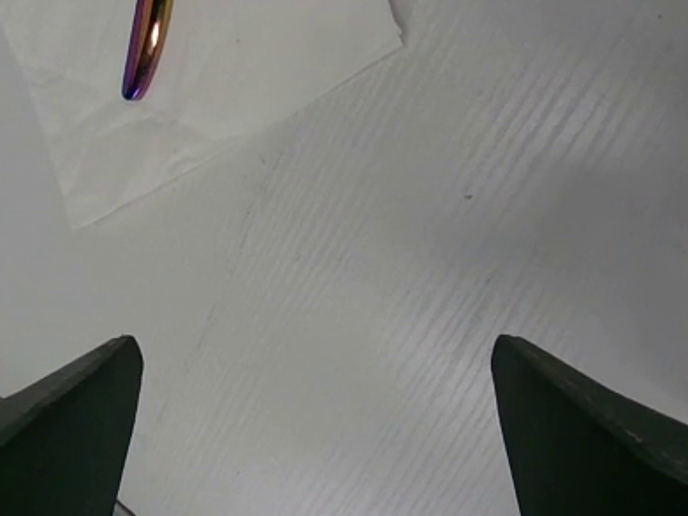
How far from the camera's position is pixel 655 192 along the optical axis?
0.26 meters

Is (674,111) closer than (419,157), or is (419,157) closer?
(674,111)

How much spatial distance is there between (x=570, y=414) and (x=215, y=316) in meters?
0.26

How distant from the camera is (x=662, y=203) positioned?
261 mm

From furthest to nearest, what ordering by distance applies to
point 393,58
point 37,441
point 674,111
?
point 393,58
point 674,111
point 37,441

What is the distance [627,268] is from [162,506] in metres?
0.28

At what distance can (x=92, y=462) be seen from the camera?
118 millimetres

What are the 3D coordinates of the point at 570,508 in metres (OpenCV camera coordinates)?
(0.035, 0.039, 0.106)

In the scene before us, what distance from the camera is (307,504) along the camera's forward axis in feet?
1.13

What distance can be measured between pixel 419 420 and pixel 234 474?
111 millimetres

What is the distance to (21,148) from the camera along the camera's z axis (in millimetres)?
382

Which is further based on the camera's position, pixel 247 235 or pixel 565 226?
pixel 247 235

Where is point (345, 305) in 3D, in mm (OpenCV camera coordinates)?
(1, 22, 318)

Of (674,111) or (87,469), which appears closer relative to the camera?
(87,469)

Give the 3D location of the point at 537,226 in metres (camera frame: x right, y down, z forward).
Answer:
(0.078, -0.013, 0.280)

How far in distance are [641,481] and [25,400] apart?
88 millimetres

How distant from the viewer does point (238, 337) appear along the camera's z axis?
1.129 ft

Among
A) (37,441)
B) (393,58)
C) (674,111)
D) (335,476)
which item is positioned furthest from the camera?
(335,476)

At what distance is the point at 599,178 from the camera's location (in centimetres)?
26.8

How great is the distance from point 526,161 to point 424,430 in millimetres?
127

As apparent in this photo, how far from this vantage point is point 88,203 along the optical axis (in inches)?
14.47

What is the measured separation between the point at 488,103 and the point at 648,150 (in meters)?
0.06

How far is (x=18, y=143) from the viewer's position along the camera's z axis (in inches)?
15.06
